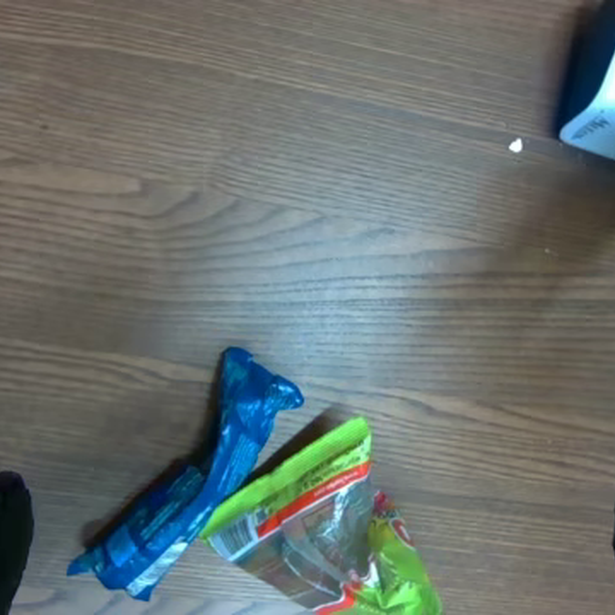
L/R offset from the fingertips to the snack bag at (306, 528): left: 6 millimeters
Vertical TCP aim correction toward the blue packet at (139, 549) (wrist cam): down
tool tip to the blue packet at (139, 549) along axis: 170 millimeters
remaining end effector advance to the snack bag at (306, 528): 179 millimeters
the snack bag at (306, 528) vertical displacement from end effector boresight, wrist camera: down: 202 millimeters
